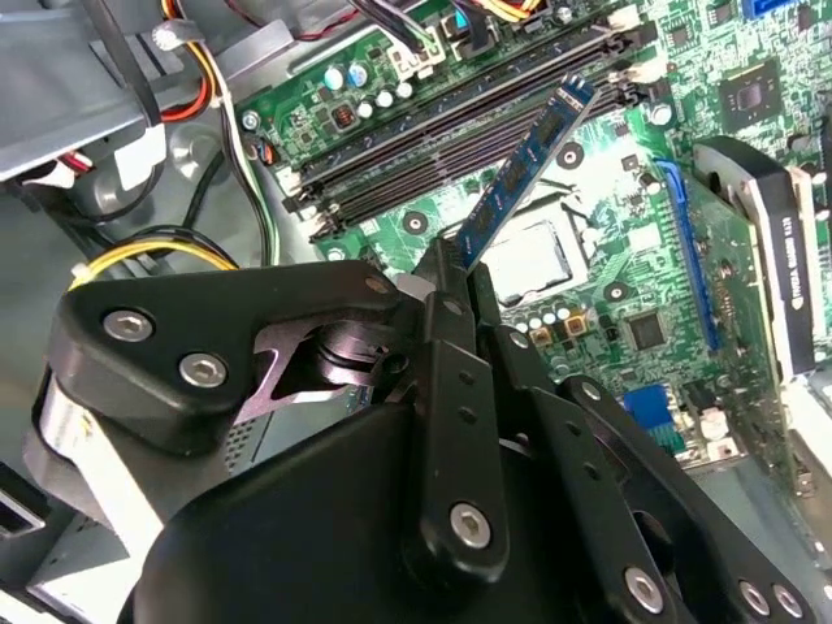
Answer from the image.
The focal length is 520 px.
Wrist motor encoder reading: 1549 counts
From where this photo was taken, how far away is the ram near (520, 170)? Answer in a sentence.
Its depth is about 0.15m.
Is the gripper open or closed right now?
The gripper is closed on a thin blue circuit stick.
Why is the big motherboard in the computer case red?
It's not red; it's green.
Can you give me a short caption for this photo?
Robot gripper working inside an open computer
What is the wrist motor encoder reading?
1549 counts
